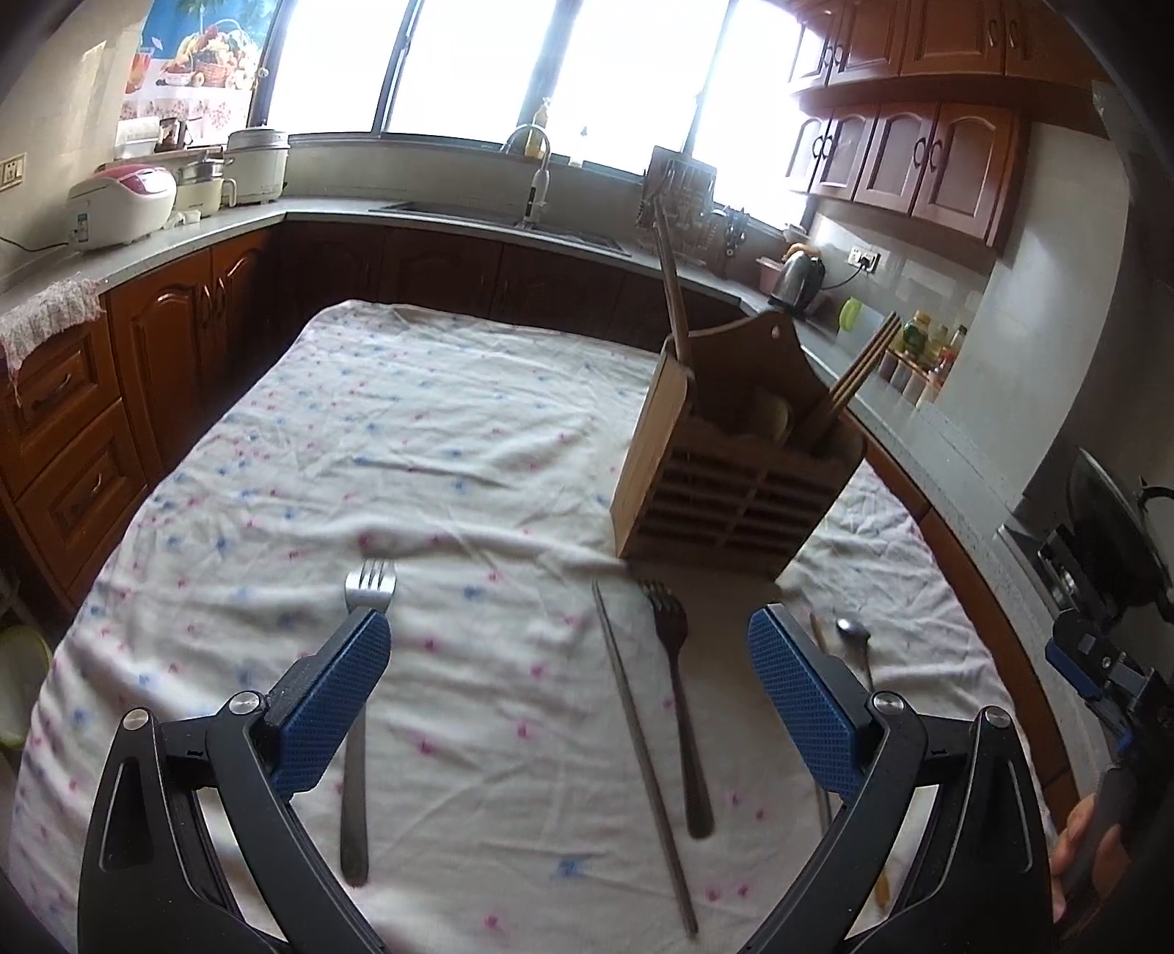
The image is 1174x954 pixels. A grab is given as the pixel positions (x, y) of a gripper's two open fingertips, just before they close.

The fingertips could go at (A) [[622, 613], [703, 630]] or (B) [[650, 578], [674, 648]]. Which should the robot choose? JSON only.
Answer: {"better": "A", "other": "slips"}

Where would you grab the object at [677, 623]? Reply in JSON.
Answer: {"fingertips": [[632, 624], [694, 628]]}

